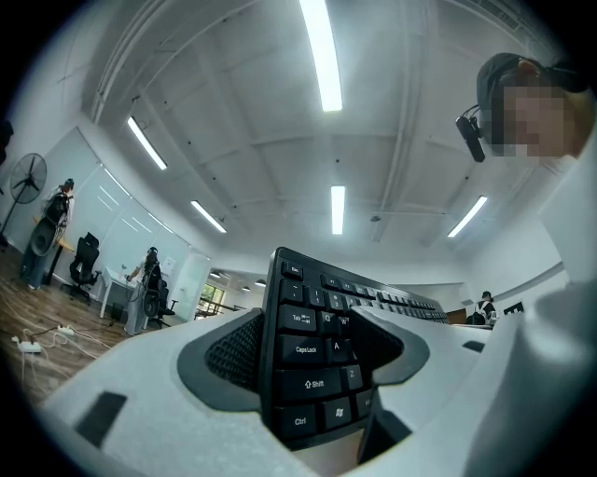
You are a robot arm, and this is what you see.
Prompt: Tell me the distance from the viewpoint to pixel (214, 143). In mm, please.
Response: Its depth is about 2305 mm.

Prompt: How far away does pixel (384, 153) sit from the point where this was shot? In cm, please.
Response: That's 198.0 cm.

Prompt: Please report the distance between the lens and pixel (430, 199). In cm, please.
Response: 233.6 cm.

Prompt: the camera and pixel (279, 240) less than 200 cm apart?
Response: No.

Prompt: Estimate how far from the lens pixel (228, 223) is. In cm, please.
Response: The camera is 442.4 cm from pixel (228, 223).

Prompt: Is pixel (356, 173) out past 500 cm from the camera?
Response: No.

